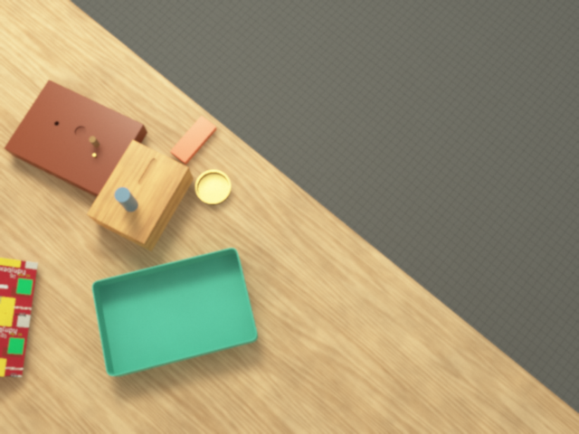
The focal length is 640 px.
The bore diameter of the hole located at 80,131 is 1.7 centimetres.
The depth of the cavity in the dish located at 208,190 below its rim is 0.9 centimetres.
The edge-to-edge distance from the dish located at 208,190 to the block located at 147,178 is 0.9 centimetres.
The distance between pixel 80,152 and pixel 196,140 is 17.3 centimetres.
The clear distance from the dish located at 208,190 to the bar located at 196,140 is 3.2 centimetres.
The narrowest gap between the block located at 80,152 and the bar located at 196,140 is 5.0 centimetres.
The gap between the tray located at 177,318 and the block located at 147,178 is 3.1 centimetres.
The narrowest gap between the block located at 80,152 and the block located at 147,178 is 0.5 centimetres.
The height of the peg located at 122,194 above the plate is 5.0 centimetres.
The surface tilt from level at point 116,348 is 0 degrees.
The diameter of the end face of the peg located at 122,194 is 2.1 centimetres.
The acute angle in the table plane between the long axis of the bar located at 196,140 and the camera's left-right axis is 52 degrees.
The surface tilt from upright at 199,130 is 90 degrees.
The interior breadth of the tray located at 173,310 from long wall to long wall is 13.1 centimetres.
